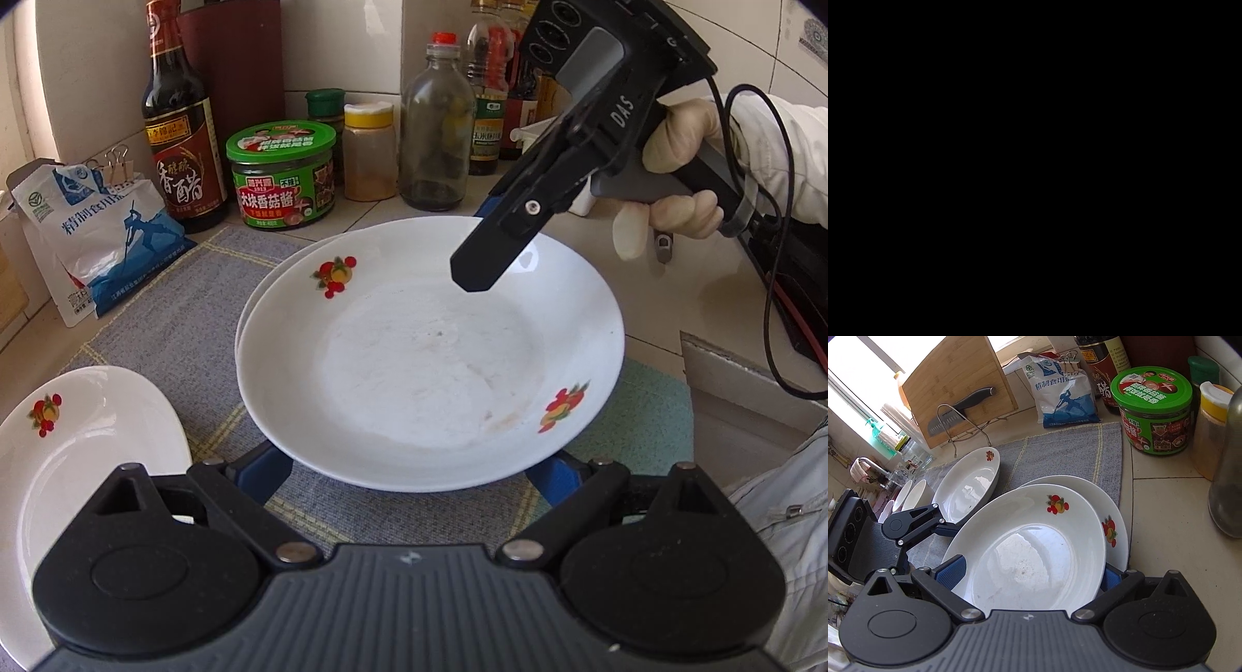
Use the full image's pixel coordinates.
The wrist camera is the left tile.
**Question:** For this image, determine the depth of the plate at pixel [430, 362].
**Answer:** about 0.17 m

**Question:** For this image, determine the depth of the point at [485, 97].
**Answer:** about 0.36 m

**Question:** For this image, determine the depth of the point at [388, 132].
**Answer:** about 0.33 m

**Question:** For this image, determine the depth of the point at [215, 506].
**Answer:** about 0.07 m

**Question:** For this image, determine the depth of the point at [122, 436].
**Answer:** about 0.17 m

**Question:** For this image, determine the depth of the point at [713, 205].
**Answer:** about 0.15 m

